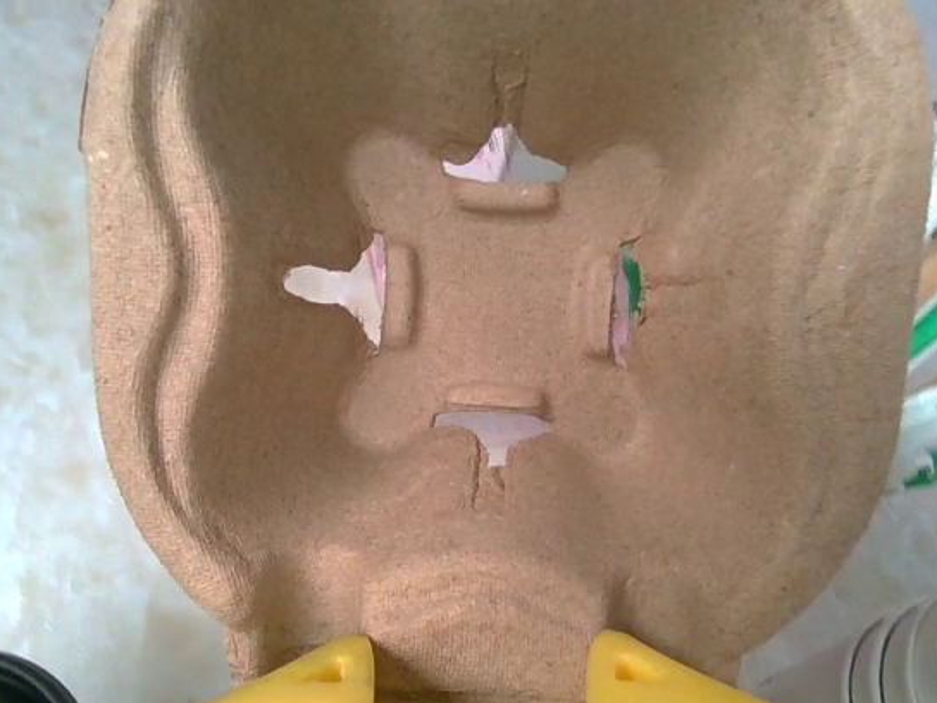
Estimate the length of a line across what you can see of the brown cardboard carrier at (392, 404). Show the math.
True size ≈ 10.1 cm
Edge pixels: (99, 404), (899, 404)
Size in the image = 899 - 99 = 800 px
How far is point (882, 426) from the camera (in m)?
0.084
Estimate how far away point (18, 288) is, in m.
0.385
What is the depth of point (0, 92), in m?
0.454
